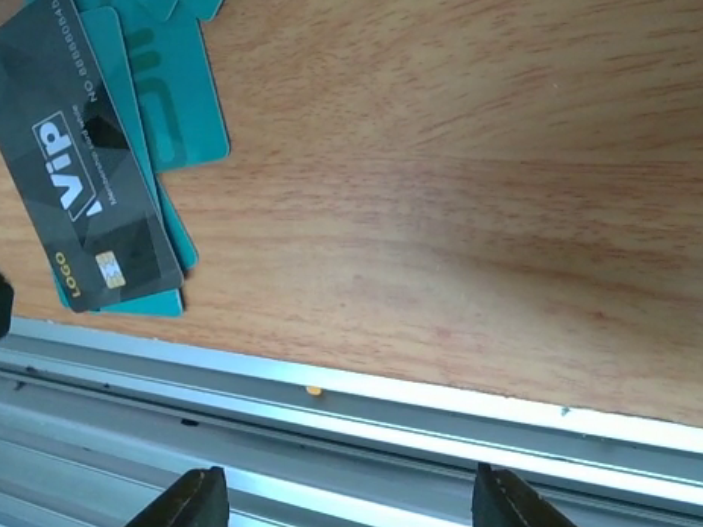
1. Suppose the picture is rotated 270 degrees clockwise. Is the dark grey card at 32,73 then in the top or bottom half?
Bottom
2. Is the dark grey card at 32,73's pixel column index in the image higher than the teal card at 166,52's?
No
